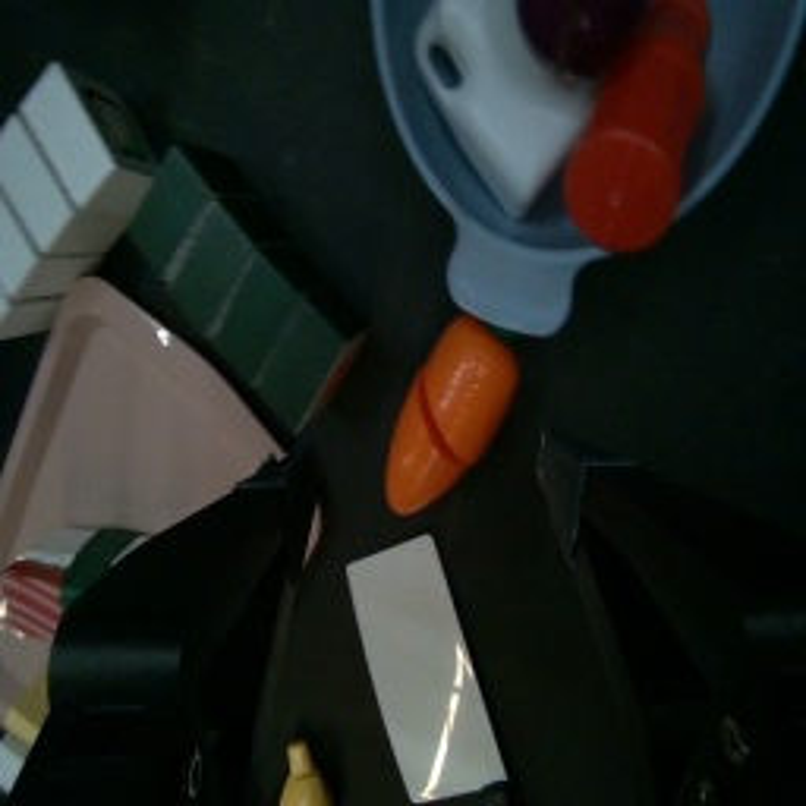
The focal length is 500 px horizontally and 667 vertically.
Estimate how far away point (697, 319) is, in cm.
20.0
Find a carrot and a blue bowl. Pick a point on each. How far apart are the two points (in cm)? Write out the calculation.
Carrot: at (448, 420), depth ≈ 19.5 cm
Blue bowl: at (543, 237), depth ≈ 16.8 cm
Offset across the image ≈ 5.6 cm
Depth offset = 19.5 - 16.8 = 2.7 cm
Total distance = √(offset across the image² + depth offset²) = √(5.6² + 2.7²) = 6.2 cm
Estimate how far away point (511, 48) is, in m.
0.164
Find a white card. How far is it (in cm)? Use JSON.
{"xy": [420, 665], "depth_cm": 24.5}
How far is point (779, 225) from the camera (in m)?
0.190
